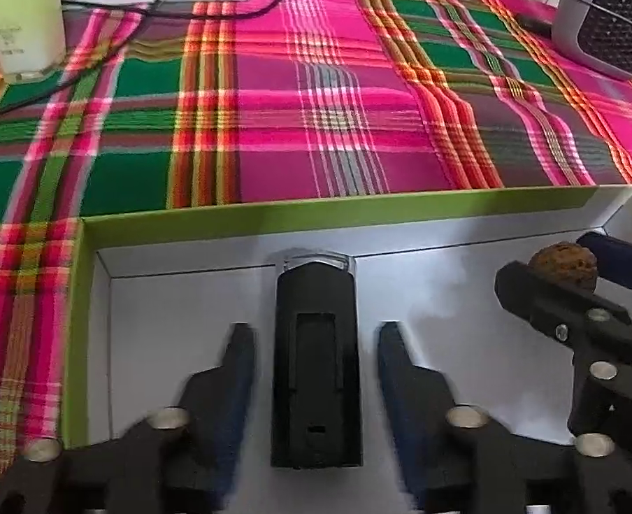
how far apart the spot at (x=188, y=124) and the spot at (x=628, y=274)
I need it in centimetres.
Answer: ~20.8cm.
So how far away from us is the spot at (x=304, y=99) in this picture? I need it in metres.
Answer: ~0.209m.
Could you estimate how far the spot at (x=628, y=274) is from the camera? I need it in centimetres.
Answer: ~14.5cm.
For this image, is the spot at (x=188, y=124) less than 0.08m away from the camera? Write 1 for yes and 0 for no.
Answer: 0
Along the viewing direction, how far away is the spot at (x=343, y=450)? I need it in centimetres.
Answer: ~10.8cm.
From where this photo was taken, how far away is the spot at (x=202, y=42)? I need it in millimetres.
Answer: ~227mm.
